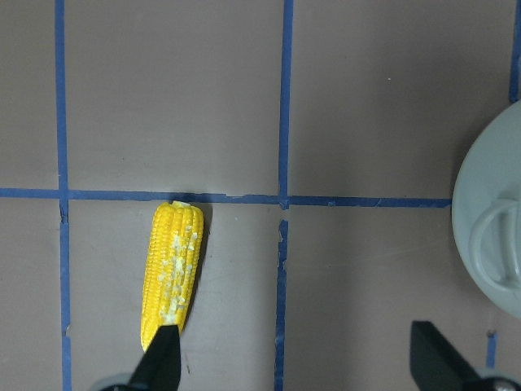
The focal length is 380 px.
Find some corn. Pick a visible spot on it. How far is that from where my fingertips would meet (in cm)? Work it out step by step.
Where the fingertips would meet: pixel (291, 332), depth: about 16.0 cm
Corn: pixel (176, 235), depth: about 34.1 cm
Ahead = object depth - fingertip depth = 34.1 - 16.0 = 18.1 cm
Right of the fingertips: about -9.1 cm
Down from the fingertips: about -2.1 cm
Straight-line distance = sqrt(ahead^2 + right^2 + down^2) = sqrt(18.1^2 + (-9.1)^2 + (-2.1)^2) = 20.4 cm
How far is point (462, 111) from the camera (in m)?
0.370
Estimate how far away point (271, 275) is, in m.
0.380
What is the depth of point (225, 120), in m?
0.372
